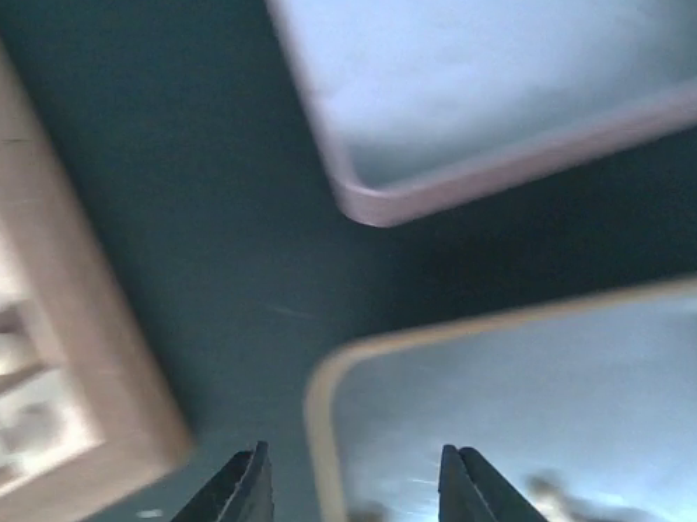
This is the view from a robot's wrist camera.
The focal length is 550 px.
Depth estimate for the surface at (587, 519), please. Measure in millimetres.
206

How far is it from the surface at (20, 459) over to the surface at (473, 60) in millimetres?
237

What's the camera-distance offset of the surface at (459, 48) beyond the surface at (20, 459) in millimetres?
34

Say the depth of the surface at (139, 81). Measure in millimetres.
238

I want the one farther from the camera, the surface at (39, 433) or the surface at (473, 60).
surface at (473, 60)

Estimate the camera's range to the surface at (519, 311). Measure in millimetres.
218

